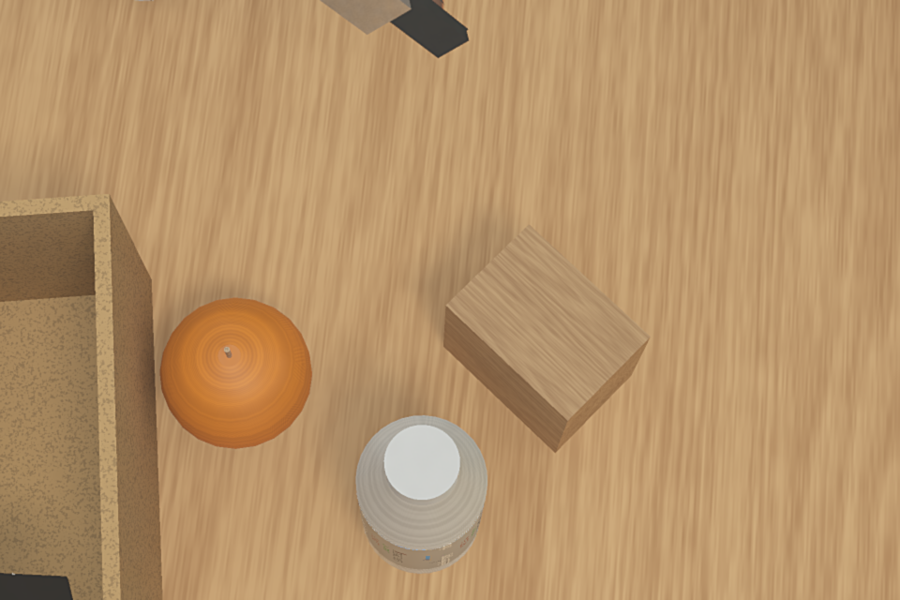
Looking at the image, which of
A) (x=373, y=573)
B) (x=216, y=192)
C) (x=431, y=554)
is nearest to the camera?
(x=431, y=554)

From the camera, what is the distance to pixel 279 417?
0.767 meters

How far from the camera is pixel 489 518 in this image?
80.0 centimetres

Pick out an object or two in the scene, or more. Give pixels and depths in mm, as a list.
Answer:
- block (542, 337): 753 mm

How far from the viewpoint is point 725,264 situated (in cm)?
83.8

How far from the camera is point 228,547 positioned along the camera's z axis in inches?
31.27

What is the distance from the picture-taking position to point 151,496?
2.541 feet

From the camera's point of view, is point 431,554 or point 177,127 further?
point 177,127

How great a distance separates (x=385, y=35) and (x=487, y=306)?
0.183 m

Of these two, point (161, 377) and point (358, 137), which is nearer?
point (161, 377)

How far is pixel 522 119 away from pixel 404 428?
0.694ft

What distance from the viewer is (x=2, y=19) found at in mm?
867

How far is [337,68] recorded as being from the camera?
863mm

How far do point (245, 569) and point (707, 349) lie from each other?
241 mm

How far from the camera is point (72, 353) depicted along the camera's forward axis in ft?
2.677

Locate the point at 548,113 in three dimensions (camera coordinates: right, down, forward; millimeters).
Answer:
(49, -93, 859)

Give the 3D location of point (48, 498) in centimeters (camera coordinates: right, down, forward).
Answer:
(-18.5, 9.1, 79.6)

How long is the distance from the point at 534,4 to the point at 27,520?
0.355 meters
